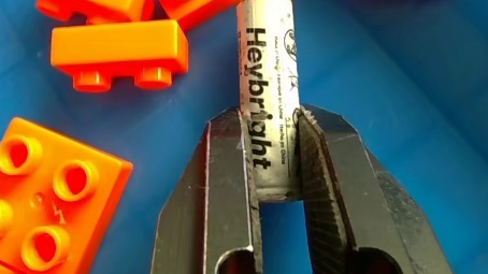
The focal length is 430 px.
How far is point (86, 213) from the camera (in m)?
0.09
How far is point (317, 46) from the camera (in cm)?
10.9
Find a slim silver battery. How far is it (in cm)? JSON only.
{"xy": [270, 97], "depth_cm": 9.1}
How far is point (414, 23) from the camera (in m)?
0.11
